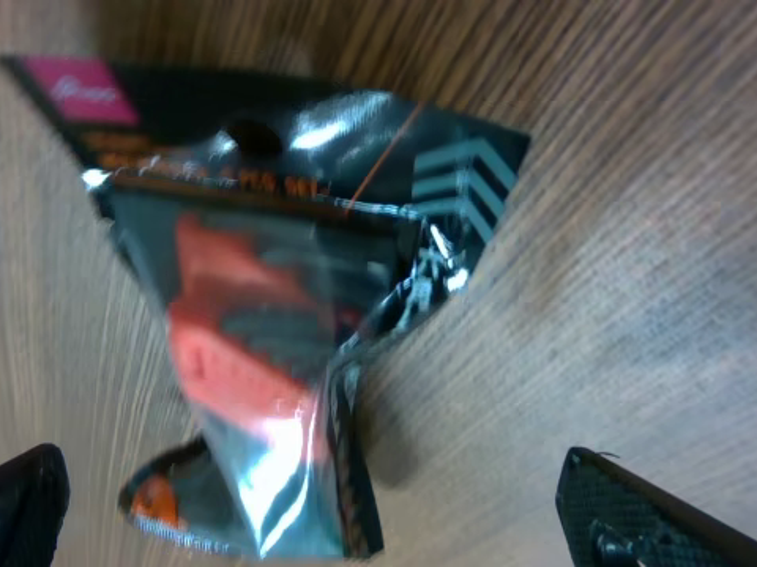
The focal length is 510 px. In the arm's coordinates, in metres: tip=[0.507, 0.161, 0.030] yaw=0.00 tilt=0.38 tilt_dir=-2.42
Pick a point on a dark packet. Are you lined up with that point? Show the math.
Dark packet: pixel (297, 194)
Where the gripper would land: (336, 393)
Error right in the image ≈ -0.011 m
Error up in the image ≈ 0.041 m
Image right, in the arm's axes = (cos(yaw), sin(yaw)) = (cos(0.00), sin(0.00)) = (1.000, 0.000)
Image up, in the arm's axes = (-sin(yaw), cos(yaw)) = (0.000, 1.000)
Move = error right × image right + error up × image up = -0.011 × (1.000, 0.000) + 0.041 × (0.000, 1.000) = (-0.011, 0.041) m
New position = tip + move = (0.507, 0.161) + (-0.011, 0.041) = (0.496, 0.202) m
Distance to move = √((-0.011)² + 0.041²) = 0.042 m
Lined up (within 0.02 m)? 0.042 ≥ 0.02, so no
